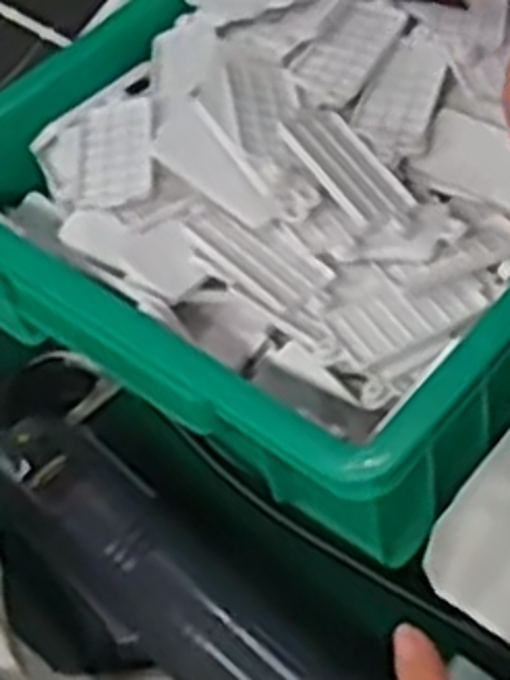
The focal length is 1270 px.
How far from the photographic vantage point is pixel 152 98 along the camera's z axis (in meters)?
0.554

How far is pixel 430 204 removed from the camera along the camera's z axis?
0.515 m

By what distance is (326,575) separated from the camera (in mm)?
472

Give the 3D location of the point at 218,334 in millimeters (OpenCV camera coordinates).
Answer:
(-14, -2, 505)

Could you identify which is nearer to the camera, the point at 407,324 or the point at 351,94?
the point at 407,324

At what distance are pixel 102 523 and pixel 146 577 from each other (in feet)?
0.106

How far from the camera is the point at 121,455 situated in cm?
50.2

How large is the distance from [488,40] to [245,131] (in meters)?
0.113

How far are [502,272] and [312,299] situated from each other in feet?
0.243

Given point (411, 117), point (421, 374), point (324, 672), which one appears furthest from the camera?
point (411, 117)

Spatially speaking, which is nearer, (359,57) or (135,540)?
(135,540)

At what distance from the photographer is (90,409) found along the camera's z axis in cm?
51.8

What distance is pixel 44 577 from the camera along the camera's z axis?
0.480 meters

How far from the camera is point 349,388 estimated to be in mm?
481

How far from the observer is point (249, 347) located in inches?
19.50

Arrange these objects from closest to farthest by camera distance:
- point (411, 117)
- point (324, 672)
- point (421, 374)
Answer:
point (324, 672) < point (421, 374) < point (411, 117)

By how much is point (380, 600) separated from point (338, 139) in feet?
0.605

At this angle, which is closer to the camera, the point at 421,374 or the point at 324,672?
the point at 324,672

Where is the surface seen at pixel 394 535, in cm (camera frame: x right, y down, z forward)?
(5.2, 7.2, 47.4)

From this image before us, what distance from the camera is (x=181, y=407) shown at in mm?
472

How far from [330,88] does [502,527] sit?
197 mm

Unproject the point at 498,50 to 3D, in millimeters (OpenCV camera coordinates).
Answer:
(103, -123, 527)

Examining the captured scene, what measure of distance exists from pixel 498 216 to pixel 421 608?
158 millimetres
